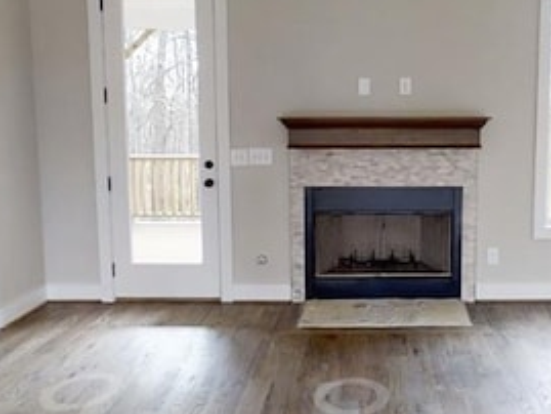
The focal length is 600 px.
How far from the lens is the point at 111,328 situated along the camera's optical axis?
4.10m

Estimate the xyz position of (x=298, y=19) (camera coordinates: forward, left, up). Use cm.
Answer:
(403, -16, 129)

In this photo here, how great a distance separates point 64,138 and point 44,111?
0.23m

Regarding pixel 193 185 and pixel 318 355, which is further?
pixel 193 185

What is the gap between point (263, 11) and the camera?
13.3 feet

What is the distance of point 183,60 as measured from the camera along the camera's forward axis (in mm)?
4214

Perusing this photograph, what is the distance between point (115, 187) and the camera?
442cm

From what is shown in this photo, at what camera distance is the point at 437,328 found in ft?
12.2

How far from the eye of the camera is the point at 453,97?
3.95 meters

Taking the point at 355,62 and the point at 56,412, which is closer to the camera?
the point at 56,412

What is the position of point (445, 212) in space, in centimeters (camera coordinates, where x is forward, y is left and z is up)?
(410, -121, -4)

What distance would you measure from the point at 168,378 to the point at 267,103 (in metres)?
1.87

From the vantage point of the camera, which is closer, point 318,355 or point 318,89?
point 318,355

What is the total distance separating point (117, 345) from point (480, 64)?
292 centimetres

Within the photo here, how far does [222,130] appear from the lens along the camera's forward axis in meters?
4.22

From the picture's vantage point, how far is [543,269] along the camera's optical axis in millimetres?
4067

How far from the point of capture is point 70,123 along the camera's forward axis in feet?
14.5

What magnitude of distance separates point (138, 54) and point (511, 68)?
2.58 meters

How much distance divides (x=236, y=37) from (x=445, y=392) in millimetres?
2634

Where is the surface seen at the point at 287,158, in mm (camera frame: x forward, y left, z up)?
(4209, -103, 345)

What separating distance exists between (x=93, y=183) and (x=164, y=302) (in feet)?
3.21
